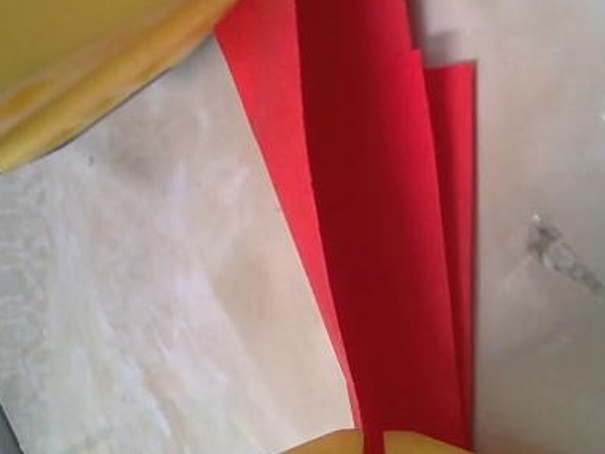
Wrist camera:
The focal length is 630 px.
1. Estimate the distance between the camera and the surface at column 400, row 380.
Estimated at 89mm.
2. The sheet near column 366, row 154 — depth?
It's 90mm away.
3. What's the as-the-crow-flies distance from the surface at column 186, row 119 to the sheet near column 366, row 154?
About 77mm apart.
